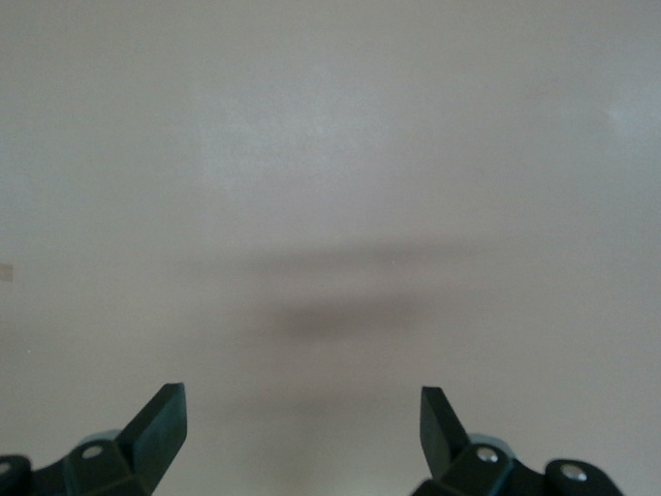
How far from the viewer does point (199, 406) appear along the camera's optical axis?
0.57m

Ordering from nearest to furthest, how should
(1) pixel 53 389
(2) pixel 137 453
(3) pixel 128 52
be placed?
(2) pixel 137 453 → (3) pixel 128 52 → (1) pixel 53 389

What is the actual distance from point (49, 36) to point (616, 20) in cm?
71.6

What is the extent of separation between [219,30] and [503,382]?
614 millimetres

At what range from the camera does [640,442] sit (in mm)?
591

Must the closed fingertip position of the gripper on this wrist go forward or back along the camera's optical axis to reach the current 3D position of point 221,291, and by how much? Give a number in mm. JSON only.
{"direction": "forward", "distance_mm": 381}

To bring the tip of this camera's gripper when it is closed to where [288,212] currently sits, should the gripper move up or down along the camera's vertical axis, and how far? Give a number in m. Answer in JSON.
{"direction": "up", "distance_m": 0.109}

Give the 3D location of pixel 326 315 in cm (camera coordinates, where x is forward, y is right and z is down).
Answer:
(55.5, -0.9, 9.2)

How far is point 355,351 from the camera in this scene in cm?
56.5

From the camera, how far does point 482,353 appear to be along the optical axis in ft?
1.88

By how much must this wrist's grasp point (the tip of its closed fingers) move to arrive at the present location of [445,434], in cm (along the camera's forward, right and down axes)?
(-4.9, 4.3, -0.6)

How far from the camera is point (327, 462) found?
23.17 inches

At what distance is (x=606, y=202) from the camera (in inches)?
21.48

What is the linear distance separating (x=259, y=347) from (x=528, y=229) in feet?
1.33

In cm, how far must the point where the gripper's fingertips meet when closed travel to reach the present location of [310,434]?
46.8

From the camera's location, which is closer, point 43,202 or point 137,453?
point 137,453

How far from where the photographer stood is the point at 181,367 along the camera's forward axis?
1.834 ft

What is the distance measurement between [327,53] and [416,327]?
0.38 meters

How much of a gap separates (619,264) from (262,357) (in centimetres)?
51.9

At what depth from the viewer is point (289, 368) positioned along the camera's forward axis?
0.56 meters

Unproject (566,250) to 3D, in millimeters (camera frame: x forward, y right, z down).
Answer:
(553, 325, 1)

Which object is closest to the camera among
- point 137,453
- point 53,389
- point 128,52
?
point 137,453

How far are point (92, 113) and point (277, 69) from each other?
24.2 cm

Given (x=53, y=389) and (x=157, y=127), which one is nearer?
(x=157, y=127)

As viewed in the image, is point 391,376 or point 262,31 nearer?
point 262,31

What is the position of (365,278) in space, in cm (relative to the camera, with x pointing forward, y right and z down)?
(55.0, 4.4, 4.0)

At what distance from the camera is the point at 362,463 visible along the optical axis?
0.59 metres
